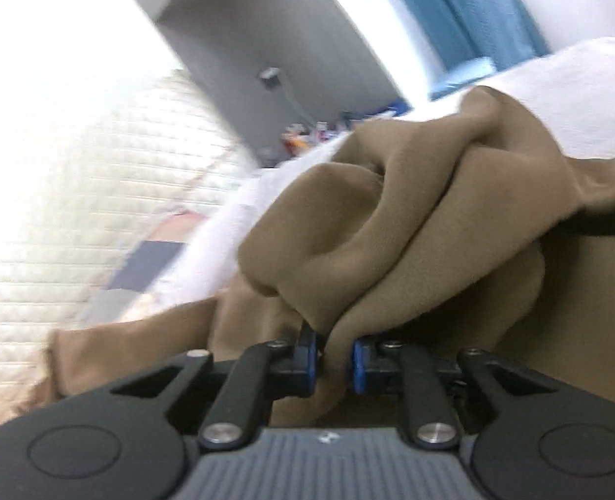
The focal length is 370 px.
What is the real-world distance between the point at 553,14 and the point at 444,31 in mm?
636

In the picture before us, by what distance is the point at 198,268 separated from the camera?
2.162ft

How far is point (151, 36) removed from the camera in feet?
3.944

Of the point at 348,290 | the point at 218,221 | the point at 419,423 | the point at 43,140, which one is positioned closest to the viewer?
the point at 419,423

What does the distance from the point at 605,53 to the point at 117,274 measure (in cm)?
111.7

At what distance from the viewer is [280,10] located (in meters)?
1.270

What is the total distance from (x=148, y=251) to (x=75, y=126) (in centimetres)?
53.7

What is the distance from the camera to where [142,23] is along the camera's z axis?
1.180 m

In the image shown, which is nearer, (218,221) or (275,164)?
(218,221)

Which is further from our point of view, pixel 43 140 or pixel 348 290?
pixel 43 140

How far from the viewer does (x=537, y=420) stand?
0.053 meters

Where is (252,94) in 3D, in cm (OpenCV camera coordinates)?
(-23.3, -63.8, 141.0)

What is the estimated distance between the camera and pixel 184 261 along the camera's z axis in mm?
660

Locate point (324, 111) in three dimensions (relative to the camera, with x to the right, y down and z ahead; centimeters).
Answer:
(7.0, -59.7, 151.7)

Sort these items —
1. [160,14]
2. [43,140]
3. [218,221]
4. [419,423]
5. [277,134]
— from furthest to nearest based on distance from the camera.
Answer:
[277,134] → [160,14] → [43,140] → [218,221] → [419,423]

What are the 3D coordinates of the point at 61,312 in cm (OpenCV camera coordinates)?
(-63.6, 16.1, 78.5)

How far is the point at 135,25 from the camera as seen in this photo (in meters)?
1.157

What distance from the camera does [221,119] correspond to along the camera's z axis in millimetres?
1256

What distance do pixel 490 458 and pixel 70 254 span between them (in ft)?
3.372

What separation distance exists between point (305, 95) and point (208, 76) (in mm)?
438

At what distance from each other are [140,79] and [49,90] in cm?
35.8

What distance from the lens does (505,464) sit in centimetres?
4.5

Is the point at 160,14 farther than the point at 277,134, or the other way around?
the point at 277,134
